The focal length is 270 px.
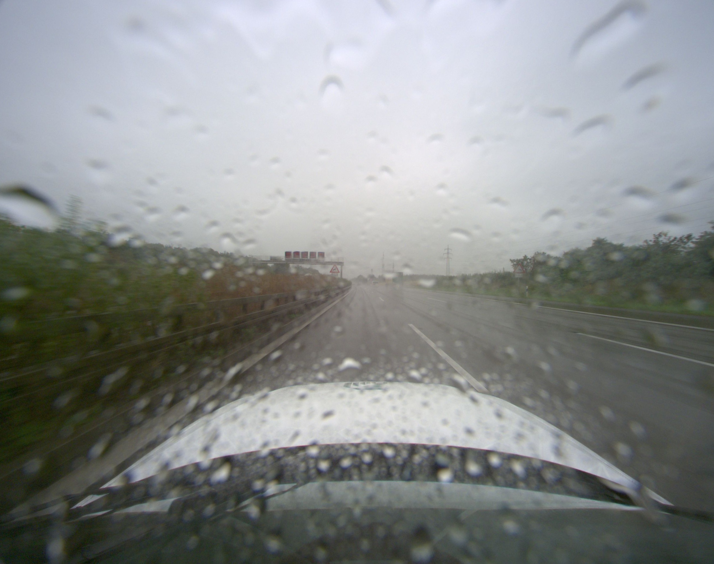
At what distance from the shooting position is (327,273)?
3067cm

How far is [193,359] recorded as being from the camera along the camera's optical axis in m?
4.71

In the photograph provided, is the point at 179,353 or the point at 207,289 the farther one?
the point at 207,289

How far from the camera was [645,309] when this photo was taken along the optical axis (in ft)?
43.0

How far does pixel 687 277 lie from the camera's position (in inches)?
617

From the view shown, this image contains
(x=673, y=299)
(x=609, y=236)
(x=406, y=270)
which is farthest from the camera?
(x=406, y=270)

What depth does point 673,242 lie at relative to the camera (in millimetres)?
17724

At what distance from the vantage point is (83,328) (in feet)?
9.76

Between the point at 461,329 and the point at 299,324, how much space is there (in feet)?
17.9

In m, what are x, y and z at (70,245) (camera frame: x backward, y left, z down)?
(-2.74, 2.99, -0.35)

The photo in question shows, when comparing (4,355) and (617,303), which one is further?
(617,303)

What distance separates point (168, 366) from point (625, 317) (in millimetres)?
14548

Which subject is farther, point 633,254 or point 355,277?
point 355,277

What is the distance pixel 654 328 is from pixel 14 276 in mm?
12869

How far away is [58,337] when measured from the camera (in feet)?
8.81

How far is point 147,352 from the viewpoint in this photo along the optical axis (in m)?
3.64

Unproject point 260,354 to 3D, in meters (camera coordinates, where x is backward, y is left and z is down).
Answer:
(-5.80, 2.20, 1.57)

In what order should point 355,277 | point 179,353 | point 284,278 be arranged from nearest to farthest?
1. point 179,353
2. point 284,278
3. point 355,277

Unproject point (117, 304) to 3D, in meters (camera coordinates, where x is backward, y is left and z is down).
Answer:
(-3.28, 3.00, 0.29)

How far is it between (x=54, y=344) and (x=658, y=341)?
10.6 metres

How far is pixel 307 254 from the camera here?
30305 millimetres

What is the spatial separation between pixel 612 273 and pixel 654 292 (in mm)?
5249

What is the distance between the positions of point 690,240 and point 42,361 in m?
28.1
